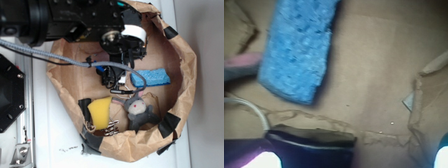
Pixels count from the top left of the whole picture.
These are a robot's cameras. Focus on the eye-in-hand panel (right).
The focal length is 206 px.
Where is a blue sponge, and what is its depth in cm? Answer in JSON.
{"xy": [302, 28], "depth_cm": 9.4}
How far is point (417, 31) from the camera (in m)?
0.12
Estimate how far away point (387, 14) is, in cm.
11.8
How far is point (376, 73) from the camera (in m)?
0.11
